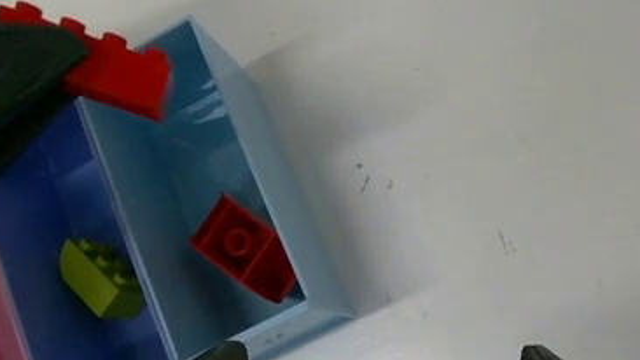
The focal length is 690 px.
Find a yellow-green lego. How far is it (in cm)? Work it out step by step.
Position in the image: (100, 280)
Edges: (65, 242), (138, 315)
Size in pixels = √((138 − 65)² + (315 − 242)²) = 103 px
Real size ≈ 5.8 cm
Distance from the camera = focal length × real size / size in pixels = 690 × 5.8 / 103 = 38.9 cm
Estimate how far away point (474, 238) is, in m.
0.37
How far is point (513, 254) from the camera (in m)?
0.37
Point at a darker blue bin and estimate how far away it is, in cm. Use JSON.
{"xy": [42, 208], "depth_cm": 40.5}
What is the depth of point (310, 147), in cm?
40.1
